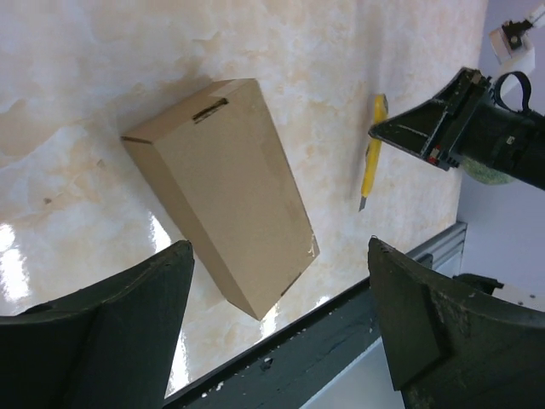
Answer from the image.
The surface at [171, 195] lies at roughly 23.3 centimeters from the camera.
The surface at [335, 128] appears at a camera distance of 39.6 centimeters.
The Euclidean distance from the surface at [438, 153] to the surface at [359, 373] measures 40.3 centimeters.
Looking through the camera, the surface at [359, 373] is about 56.2 centimeters away.
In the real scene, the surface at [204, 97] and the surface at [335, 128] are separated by 19.9 centimeters, point to point.
